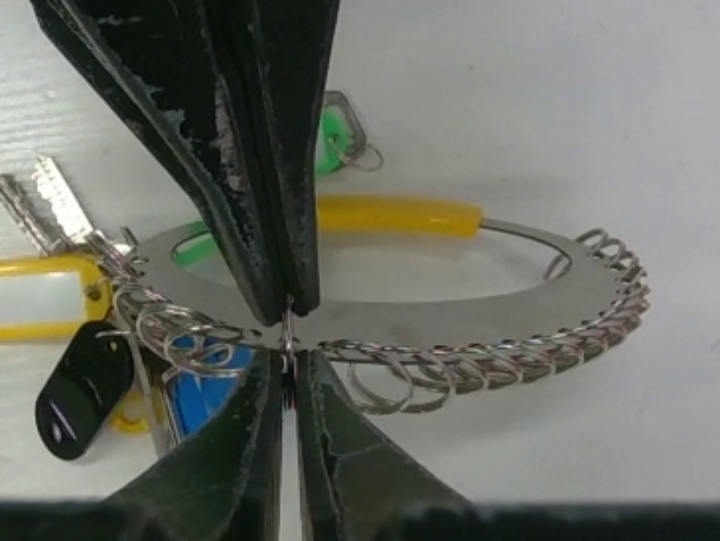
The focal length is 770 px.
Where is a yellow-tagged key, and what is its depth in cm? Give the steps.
Location: (16, 299)
Endpoints: (23, 260), (29, 340)
Size in pixels = sqrt((29 - 23)^2 + (340 - 260)^2) = 80 px
Real size: about 2.3 cm
Distance = focal length * real size / size in pixels = 770 * 2.3 / 80 = 22.1 cm
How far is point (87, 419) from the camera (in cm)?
20.7
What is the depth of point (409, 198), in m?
0.240
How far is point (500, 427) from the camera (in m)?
0.240
